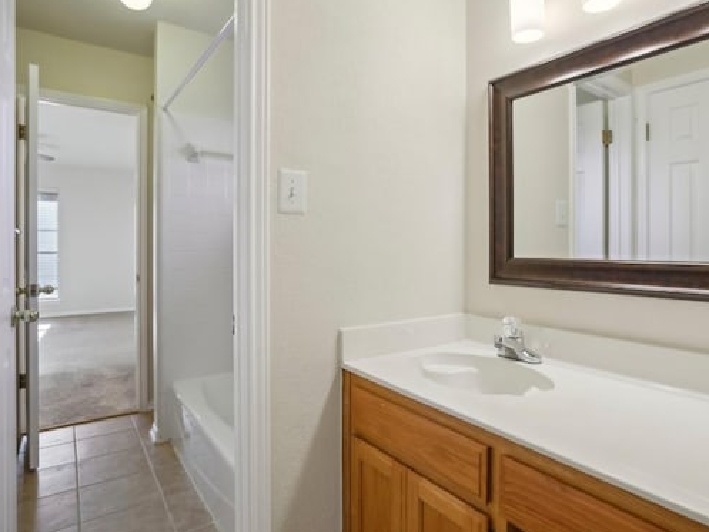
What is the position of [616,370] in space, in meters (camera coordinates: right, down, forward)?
(0.74, 0.29, 1.13)

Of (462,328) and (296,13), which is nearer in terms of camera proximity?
(296,13)

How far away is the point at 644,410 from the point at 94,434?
9.70ft

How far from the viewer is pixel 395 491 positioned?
1109 millimetres

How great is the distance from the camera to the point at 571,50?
1222 millimetres

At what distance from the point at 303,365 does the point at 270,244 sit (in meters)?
0.37

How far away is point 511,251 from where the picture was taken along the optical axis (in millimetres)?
1446

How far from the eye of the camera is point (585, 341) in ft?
3.98

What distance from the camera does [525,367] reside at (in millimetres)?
1238

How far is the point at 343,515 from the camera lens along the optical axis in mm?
1345

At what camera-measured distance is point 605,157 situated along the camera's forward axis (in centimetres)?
120

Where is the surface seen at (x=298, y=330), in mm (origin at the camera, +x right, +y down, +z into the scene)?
(-157, 185, 1255)

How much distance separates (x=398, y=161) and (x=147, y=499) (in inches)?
74.4

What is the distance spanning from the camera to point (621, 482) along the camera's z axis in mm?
625

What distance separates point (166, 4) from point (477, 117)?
2.02m

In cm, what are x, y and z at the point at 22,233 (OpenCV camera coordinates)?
(-164, -17, 226)

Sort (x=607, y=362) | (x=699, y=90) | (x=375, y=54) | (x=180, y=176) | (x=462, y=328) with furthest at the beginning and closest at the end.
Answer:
(x=180, y=176) → (x=462, y=328) → (x=375, y=54) → (x=607, y=362) → (x=699, y=90)

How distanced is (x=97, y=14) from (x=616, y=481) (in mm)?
3273

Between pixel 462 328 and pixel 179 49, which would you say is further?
pixel 179 49

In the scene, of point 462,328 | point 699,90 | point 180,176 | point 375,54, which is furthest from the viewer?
point 180,176

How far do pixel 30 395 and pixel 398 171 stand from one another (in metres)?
2.17

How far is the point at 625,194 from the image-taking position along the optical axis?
114 cm

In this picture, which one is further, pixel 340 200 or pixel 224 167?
pixel 224 167
